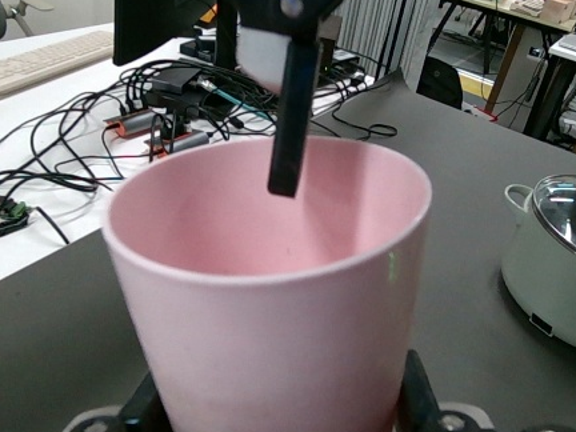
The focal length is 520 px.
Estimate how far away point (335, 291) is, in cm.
8.9
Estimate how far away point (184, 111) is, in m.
0.931
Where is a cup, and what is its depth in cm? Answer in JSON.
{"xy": [279, 316], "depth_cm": 8.8}
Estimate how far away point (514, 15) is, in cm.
233.7
